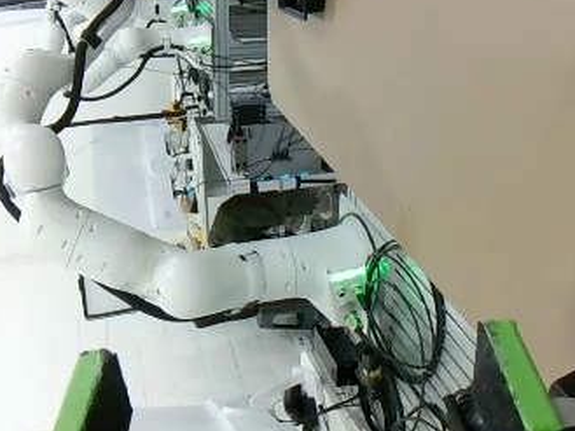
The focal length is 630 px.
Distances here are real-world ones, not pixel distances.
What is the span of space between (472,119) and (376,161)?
8.33 inches

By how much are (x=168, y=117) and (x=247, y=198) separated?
522mm

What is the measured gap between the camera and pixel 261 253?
110.2 cm

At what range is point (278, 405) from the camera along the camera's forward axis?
4.599 ft

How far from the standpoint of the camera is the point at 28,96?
1.075 m

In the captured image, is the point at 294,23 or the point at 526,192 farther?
the point at 294,23

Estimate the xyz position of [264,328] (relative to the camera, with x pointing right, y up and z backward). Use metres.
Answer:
(-0.143, -0.697, -3.849)

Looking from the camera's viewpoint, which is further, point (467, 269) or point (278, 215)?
point (278, 215)

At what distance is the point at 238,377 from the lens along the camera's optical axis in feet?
11.350

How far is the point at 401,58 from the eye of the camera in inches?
23.90

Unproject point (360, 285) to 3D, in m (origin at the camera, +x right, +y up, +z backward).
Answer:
(0.125, -0.121, -1.083)

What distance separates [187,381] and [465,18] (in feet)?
10.461

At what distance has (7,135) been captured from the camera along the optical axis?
1033 millimetres

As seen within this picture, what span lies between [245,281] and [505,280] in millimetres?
657

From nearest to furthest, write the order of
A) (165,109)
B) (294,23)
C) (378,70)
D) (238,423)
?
(378,70) < (294,23) < (238,423) < (165,109)

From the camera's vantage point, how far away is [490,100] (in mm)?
467

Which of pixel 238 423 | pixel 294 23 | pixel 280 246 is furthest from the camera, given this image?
pixel 238 423

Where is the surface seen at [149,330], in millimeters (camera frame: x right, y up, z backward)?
(-833, -695, -3718)

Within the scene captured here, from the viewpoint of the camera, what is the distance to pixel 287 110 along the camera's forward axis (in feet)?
3.416

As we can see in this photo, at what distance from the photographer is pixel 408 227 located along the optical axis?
2.129ft

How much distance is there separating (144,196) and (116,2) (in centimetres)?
161.6

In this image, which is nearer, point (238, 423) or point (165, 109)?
point (238, 423)

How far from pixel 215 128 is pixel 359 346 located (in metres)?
2.166
